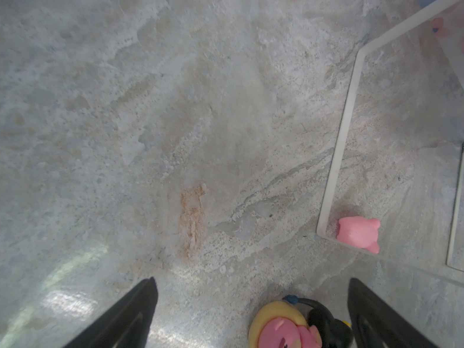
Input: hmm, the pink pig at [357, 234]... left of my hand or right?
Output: right
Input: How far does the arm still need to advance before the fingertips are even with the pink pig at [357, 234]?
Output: around 8.9cm
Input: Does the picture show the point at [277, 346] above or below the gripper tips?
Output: below
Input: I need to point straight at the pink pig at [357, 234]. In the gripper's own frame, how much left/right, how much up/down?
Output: right 11.0cm, down 5.0cm
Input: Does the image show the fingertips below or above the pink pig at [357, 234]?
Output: below
